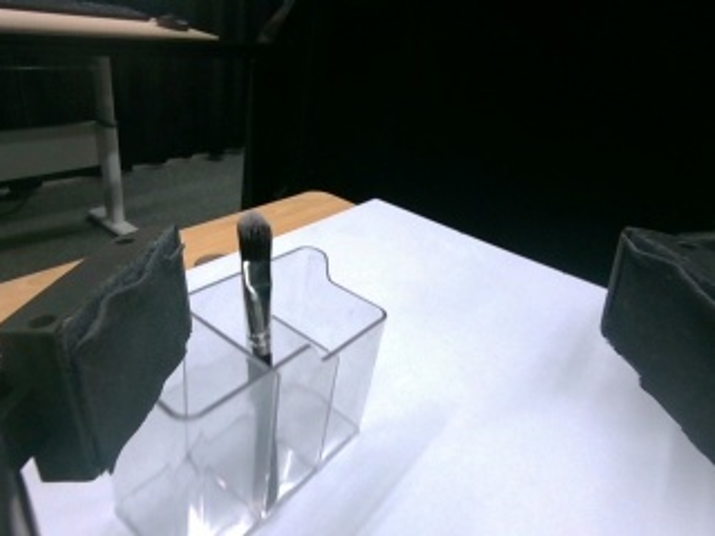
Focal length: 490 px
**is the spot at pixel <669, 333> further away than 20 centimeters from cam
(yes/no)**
no

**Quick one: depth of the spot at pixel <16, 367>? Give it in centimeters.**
6

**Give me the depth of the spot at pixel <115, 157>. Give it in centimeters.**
162

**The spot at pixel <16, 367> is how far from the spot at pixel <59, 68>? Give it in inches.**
85

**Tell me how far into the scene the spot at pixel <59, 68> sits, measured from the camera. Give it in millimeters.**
1781

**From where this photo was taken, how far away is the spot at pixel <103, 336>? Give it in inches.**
3

